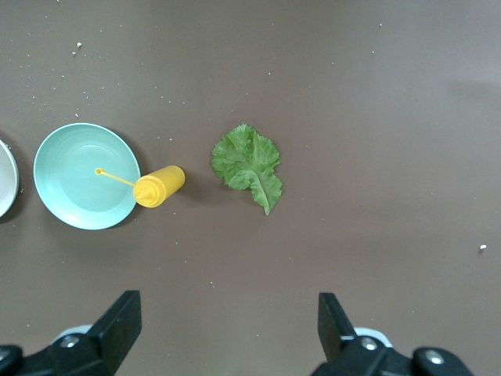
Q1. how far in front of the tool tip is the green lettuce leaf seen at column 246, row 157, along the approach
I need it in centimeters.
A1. 40.4 cm along the approach axis.

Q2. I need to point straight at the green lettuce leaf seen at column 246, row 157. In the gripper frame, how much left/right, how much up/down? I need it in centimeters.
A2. Aligning the claw with the green lettuce leaf seen at column 246, row 157 in the tool frame takes 0.3 cm to the right and 7.3 cm up.

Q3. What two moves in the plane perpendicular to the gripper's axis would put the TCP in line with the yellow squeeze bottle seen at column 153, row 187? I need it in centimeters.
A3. Aligning the claw with the yellow squeeze bottle seen at column 153, row 187 in the gripper's own frame takes 12.6 cm to the left and 3.1 cm up.

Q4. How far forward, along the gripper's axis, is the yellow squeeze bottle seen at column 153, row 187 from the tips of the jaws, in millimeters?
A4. That'd be 270 mm.

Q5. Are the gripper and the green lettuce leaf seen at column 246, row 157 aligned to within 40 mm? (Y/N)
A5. N.

